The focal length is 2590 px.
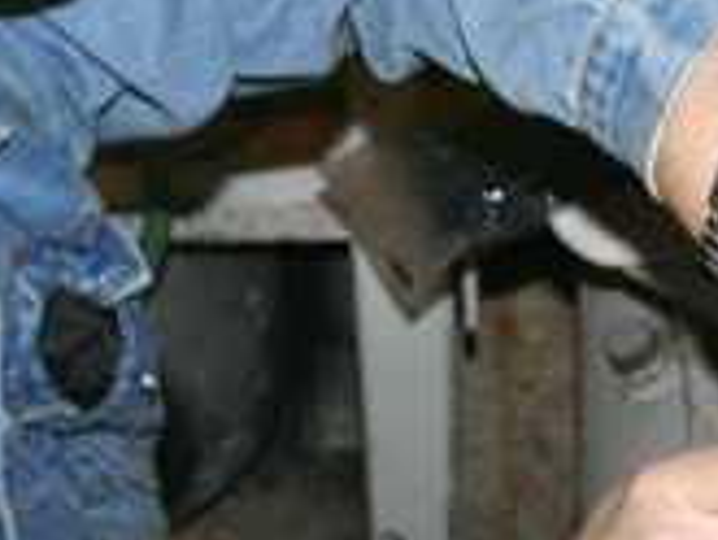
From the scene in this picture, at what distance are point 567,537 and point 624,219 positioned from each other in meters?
0.54

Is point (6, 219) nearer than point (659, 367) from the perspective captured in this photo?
Yes

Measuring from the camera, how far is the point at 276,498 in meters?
2.27

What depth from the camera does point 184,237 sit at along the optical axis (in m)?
1.78

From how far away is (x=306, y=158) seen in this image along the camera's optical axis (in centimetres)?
171

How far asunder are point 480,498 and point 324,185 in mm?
425

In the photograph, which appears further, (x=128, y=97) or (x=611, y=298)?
(x=611, y=298)

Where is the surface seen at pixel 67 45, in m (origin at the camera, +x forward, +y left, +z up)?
(1.38, 0.15, 0.12)

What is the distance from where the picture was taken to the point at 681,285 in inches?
62.3

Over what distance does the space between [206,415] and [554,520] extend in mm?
288

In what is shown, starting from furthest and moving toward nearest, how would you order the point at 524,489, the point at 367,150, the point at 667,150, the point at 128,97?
the point at 524,489
the point at 367,150
the point at 128,97
the point at 667,150

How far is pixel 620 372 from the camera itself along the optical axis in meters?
1.73

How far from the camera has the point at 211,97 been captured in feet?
4.59

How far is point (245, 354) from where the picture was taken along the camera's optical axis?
81.2 inches

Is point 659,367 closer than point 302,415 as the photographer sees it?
Yes

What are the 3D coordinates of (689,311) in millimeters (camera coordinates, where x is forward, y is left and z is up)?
(1640, -209, -26)

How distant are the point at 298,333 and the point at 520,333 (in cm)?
24

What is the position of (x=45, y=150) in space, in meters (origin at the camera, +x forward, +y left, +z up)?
(1.41, 0.17, 0.07)

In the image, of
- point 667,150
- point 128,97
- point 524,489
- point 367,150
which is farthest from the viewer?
point 524,489

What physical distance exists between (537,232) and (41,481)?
1.45 feet

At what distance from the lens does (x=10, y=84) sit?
1.39 metres

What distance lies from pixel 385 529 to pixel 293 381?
0.76ft

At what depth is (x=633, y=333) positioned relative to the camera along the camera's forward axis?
1705mm
